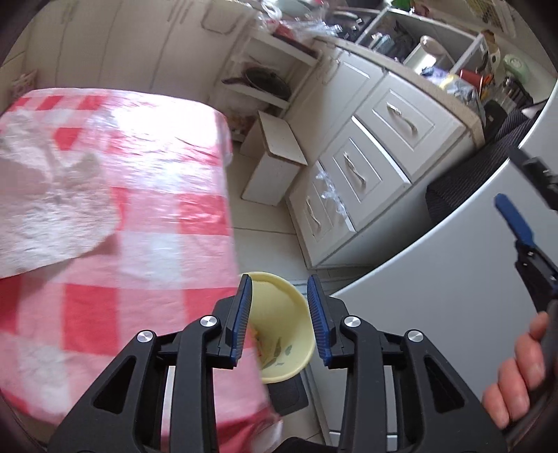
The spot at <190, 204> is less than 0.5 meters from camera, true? yes
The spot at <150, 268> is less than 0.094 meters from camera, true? no
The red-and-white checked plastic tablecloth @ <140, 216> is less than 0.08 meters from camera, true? no
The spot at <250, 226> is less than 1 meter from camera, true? yes
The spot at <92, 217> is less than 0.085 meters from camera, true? no
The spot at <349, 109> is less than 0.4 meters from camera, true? no
